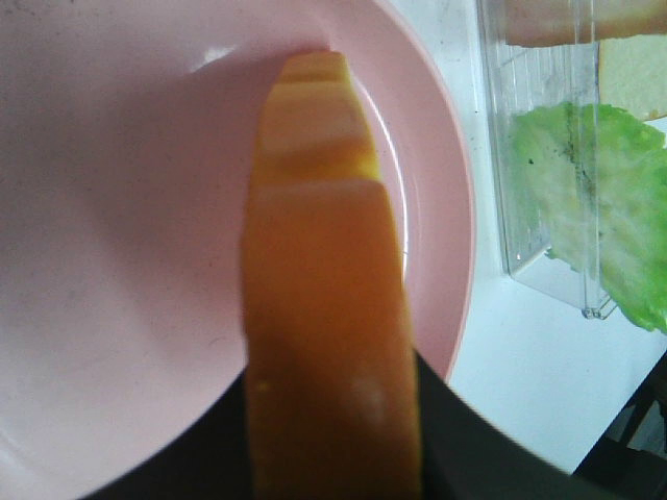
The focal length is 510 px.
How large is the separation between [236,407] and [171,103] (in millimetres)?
91

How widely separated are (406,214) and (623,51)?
0.546 ft

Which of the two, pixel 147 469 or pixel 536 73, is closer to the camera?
pixel 147 469

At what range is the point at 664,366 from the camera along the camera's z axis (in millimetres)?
534

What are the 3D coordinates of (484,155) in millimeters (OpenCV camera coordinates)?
(73, -34, 248)

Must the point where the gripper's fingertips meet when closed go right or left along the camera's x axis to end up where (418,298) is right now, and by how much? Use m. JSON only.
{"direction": "right", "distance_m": 0.036}

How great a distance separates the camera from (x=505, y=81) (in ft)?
0.80

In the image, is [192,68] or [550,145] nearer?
[192,68]

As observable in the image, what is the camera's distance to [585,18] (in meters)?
0.19

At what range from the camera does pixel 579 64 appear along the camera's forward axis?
19.8 centimetres

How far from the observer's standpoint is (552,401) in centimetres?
35.5

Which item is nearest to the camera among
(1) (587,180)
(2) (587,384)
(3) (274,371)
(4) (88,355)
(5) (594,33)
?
(3) (274,371)

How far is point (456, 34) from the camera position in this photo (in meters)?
0.22

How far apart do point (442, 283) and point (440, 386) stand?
0.12m

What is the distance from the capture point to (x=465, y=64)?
0.742ft

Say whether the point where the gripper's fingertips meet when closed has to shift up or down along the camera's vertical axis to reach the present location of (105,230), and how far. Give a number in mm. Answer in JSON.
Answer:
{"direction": "up", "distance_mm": 31}

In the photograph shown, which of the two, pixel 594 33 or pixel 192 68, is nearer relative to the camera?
pixel 192 68

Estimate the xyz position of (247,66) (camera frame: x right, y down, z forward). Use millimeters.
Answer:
(-25, -48, 153)

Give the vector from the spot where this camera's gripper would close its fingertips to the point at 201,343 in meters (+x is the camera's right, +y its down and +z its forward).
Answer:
(-0.041, 0.005, 0.041)

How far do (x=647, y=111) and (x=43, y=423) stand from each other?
307 mm

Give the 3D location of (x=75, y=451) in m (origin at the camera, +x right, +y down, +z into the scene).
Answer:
(-0.071, 0.062, 0.144)

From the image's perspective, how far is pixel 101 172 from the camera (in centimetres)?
13.4

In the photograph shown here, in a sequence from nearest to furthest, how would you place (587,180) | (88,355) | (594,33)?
(88,355) → (594,33) → (587,180)

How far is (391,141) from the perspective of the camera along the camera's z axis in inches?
7.48

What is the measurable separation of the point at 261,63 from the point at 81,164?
59 millimetres

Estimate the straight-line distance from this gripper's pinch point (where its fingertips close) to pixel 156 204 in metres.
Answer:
0.07

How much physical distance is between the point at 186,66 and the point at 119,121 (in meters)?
0.02
